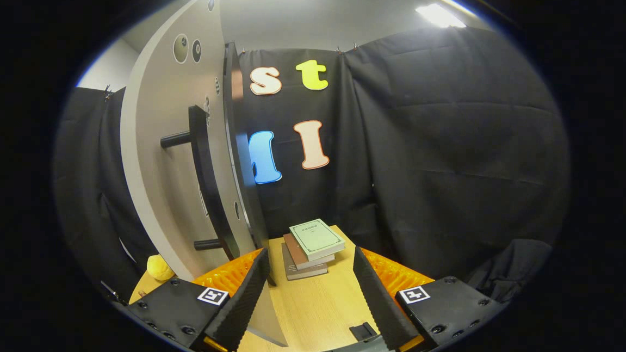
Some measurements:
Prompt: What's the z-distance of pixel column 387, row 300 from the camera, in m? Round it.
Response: I'd estimate 0.06m.

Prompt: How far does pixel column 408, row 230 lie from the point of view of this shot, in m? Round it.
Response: The depth is 0.77m.

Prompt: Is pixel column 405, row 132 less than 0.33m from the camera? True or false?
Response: false

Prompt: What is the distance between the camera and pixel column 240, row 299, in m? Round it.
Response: It's 0.07m away.

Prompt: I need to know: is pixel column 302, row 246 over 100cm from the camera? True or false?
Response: false

